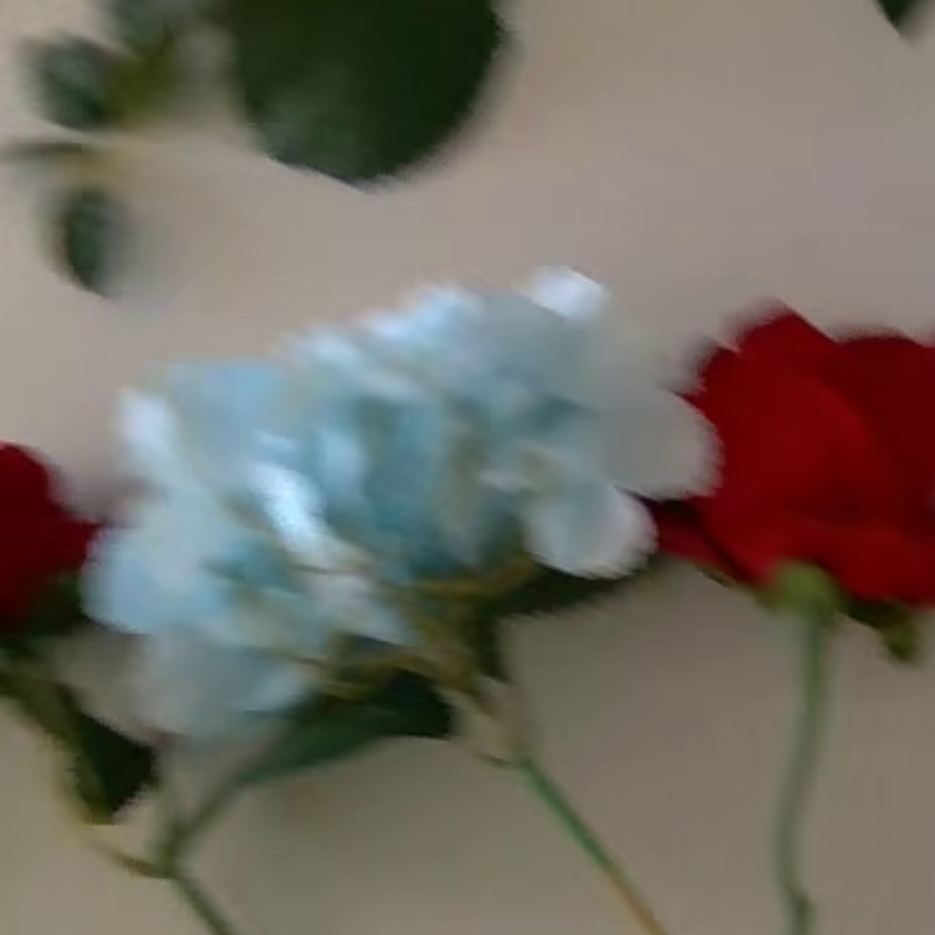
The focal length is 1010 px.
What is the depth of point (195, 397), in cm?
22.6
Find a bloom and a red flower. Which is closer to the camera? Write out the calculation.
Bloom: pixel (256, 537), depth ≈ 23.8 cm
Red flower: pixel (857, 463), depth ≈ 20.9 cm
Compare the depths: 20.9 < 23.8
Closer to the camera: red flower
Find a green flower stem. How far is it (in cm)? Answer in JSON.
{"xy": [798, 913], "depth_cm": 27.1}
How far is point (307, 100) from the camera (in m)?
0.327
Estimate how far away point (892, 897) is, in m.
0.265
